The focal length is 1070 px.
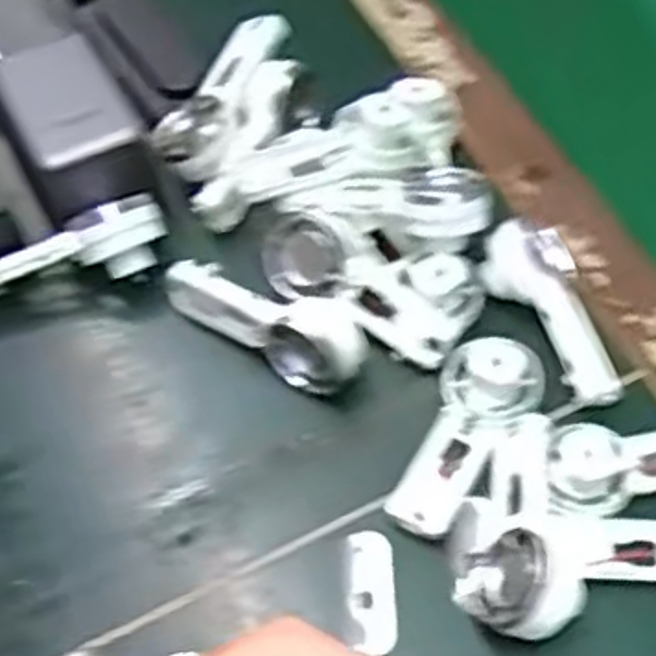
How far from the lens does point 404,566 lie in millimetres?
431

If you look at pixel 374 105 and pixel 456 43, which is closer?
pixel 374 105

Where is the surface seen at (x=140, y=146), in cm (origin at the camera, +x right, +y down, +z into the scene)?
(-8.1, -7.9, 48.7)

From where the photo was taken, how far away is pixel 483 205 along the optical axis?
1.537 feet

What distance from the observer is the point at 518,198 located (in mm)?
532

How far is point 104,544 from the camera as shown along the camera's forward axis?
44.1 cm

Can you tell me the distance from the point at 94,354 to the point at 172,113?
0.126 meters

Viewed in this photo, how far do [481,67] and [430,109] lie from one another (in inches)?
3.07

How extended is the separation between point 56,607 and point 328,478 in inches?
4.68

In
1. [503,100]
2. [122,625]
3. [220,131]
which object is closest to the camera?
[122,625]

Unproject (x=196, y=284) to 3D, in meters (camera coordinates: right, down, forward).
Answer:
(-0.058, -0.019, 0.486)

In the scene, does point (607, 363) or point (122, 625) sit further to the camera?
point (607, 363)

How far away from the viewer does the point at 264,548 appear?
0.435 m

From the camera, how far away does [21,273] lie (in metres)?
0.497

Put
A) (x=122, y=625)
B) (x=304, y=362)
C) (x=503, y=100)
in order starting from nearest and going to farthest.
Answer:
(x=122, y=625) < (x=304, y=362) < (x=503, y=100)

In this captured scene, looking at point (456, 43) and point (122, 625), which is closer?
point (122, 625)

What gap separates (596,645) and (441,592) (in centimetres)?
6.5

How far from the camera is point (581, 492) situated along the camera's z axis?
421 mm

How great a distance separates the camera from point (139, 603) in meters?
0.425

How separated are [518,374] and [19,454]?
0.702 feet

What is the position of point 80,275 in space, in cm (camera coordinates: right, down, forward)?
(-11.3, -2.4, 51.0)

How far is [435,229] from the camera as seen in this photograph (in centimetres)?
46.5

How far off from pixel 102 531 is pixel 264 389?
9.1 cm
